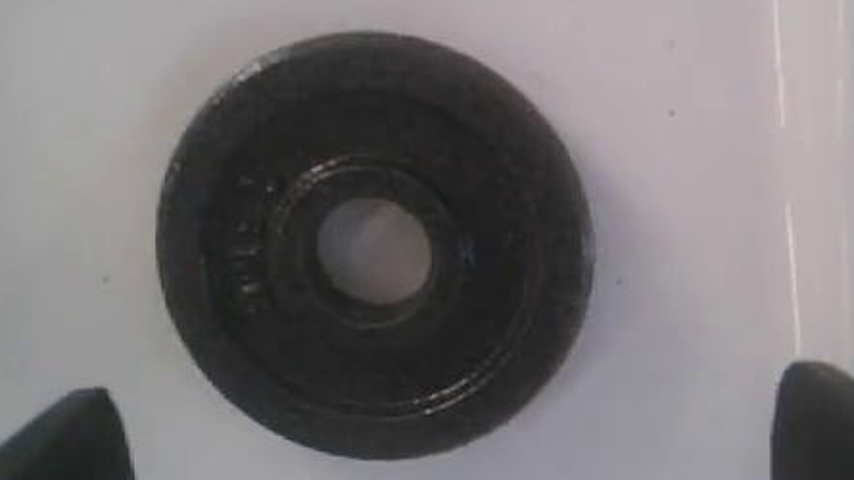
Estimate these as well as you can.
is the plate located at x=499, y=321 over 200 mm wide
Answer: No
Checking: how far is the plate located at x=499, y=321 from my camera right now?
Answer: About 20 cm
